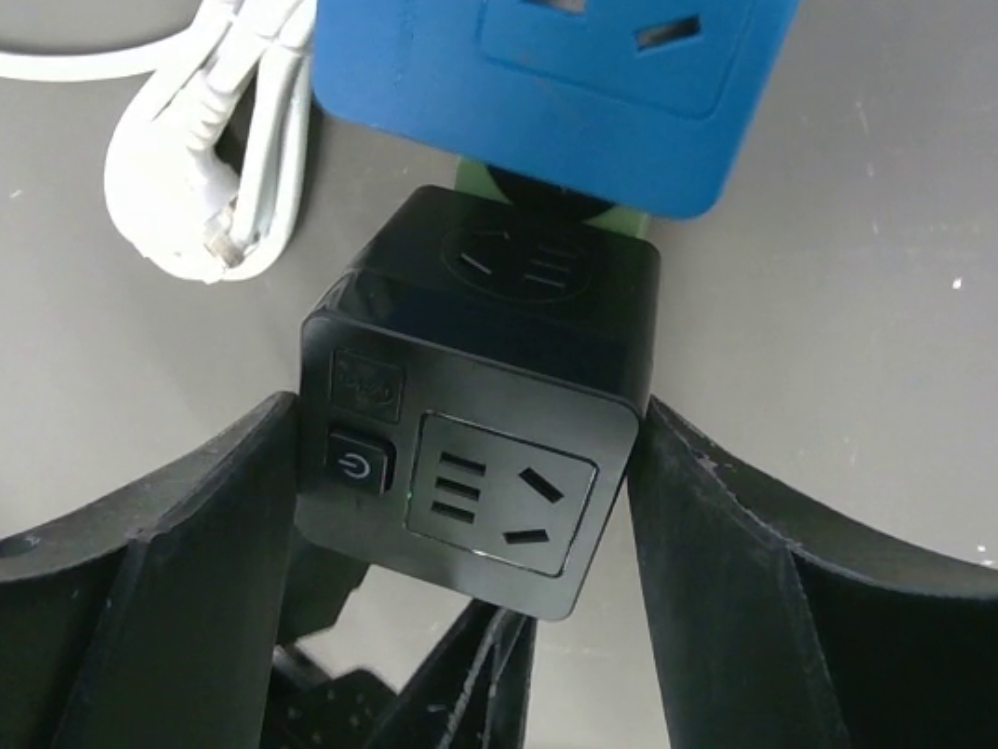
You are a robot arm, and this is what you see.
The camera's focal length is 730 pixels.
The span of the black plug from edge to edge is 5.7 centimeters.
